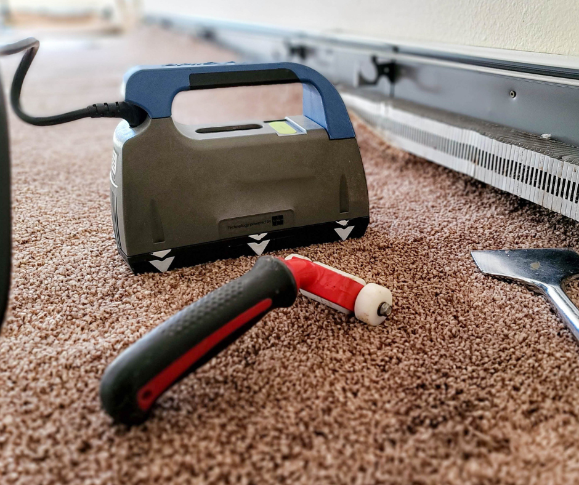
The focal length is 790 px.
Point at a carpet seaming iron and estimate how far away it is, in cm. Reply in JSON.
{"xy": [232, 172], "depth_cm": 65.2}
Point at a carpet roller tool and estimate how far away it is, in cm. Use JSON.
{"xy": [228, 325], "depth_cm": 52.3}
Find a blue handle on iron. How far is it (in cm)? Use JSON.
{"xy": [229, 75], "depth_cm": 65.6}
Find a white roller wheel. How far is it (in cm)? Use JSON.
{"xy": [371, 303], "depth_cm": 58.4}
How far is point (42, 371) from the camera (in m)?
0.551
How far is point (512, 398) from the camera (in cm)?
52.8
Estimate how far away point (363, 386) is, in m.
0.539
